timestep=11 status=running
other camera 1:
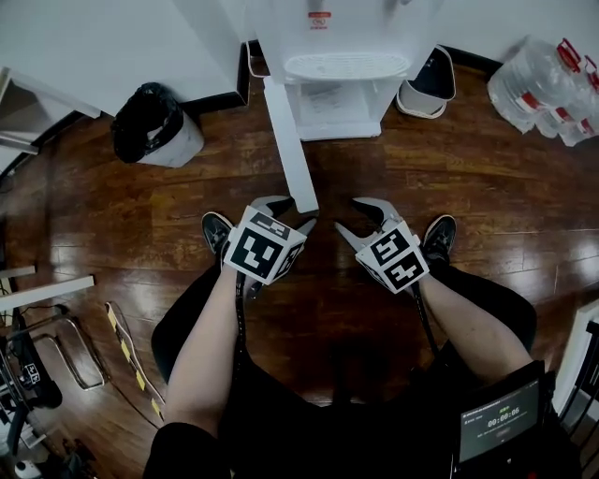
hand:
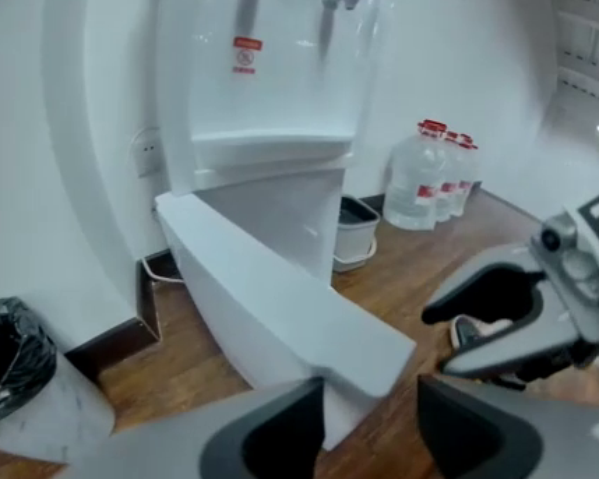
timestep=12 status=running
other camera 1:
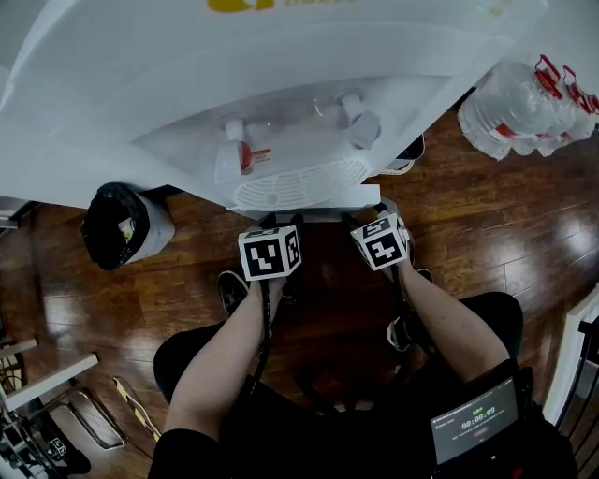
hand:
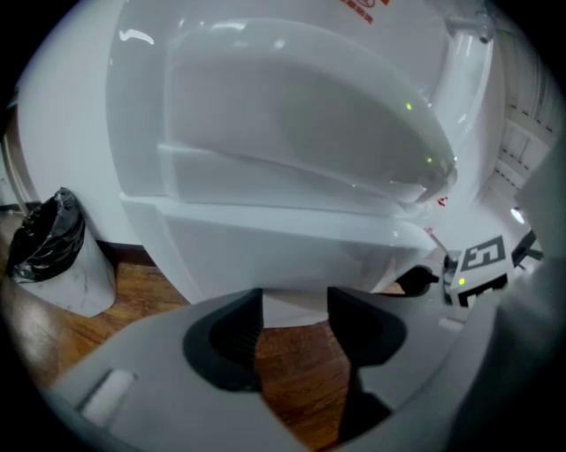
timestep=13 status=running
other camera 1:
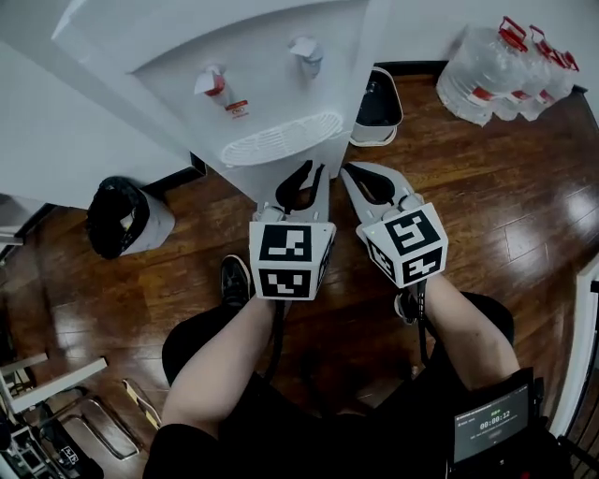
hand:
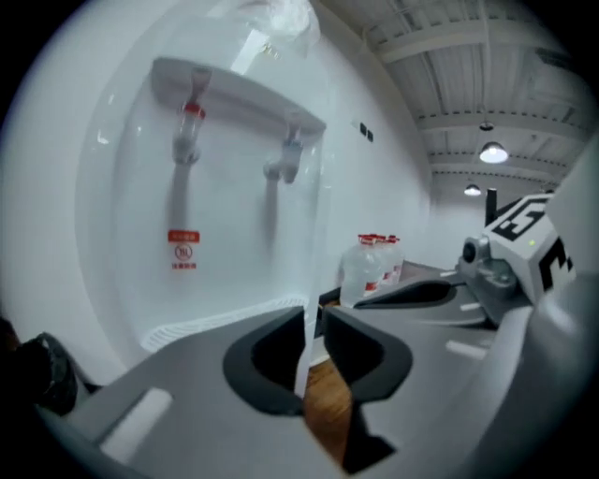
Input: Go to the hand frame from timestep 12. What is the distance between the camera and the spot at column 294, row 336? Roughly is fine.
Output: 31 centimetres
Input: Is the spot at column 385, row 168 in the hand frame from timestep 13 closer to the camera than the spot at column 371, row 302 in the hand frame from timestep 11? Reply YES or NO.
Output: NO
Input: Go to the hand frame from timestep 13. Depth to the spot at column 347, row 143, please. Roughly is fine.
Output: 87 centimetres
